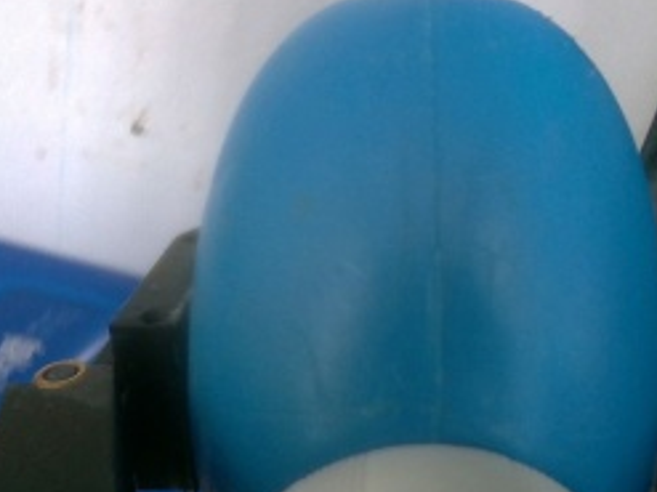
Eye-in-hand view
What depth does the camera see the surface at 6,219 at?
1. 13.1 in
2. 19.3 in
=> 1
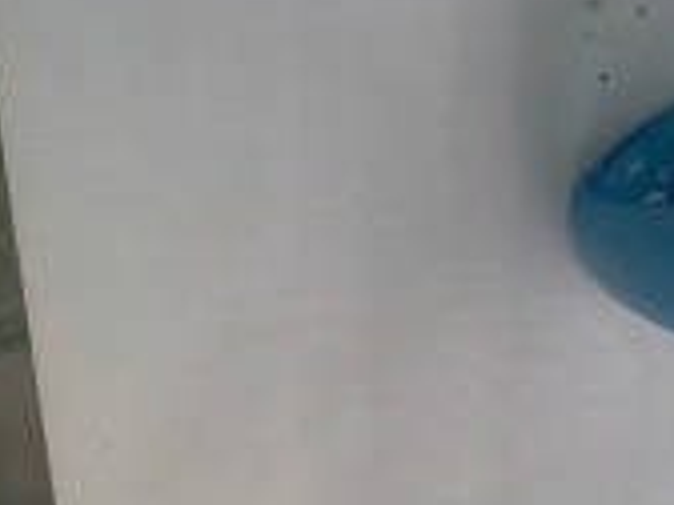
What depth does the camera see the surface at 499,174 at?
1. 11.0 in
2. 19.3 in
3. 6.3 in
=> 1
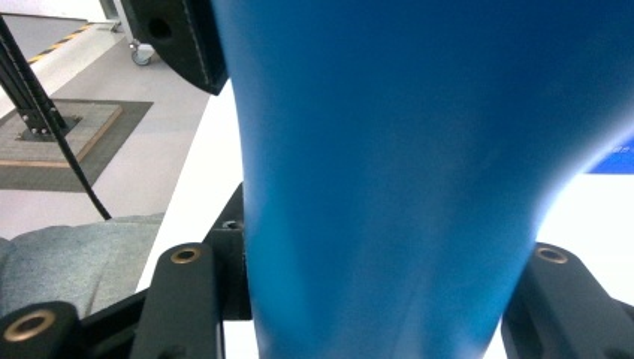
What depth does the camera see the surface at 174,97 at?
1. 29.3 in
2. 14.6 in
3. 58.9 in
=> 3
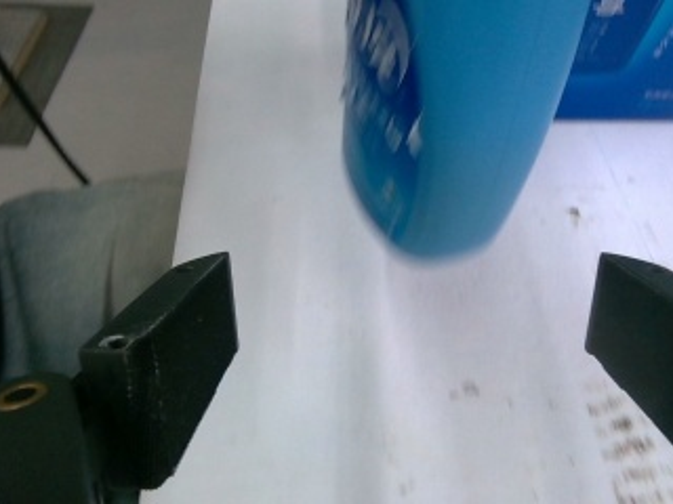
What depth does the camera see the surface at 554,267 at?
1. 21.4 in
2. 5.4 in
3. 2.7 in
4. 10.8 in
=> 4
